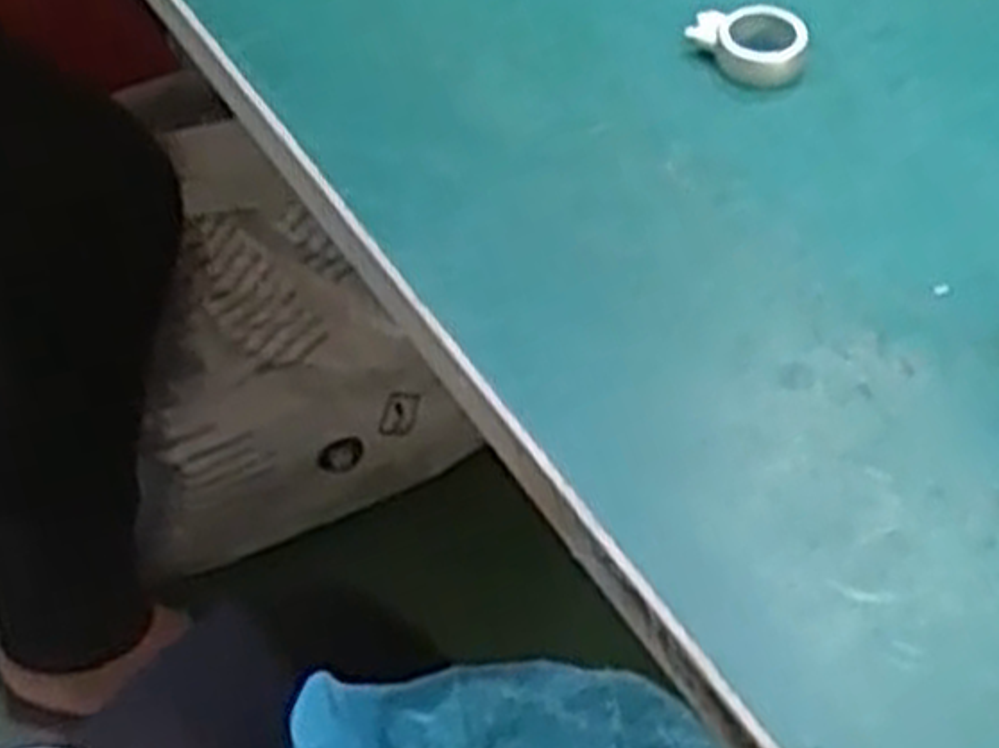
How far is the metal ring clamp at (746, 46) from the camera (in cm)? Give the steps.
Edges: (684, 40), (809, 40)
Physical size: about 3.6 cm
Apparent size = 809 - 684 = 125 px
Focal length: about 1420 px
Distance from the camera = focal length * physical size / apparent size = 1420 * 3.6 / 125 = 40.9 cm
